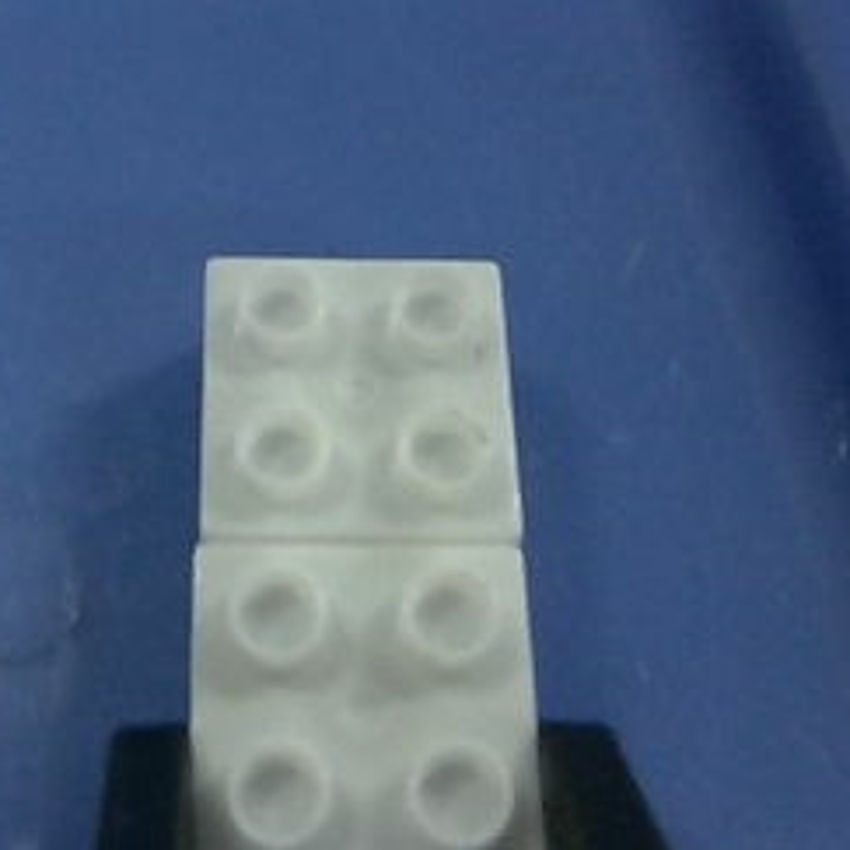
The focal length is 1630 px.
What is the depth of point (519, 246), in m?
0.200
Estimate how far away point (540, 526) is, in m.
0.181
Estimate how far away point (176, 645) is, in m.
0.173
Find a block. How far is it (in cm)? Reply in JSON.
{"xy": [355, 372], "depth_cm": 16.8}
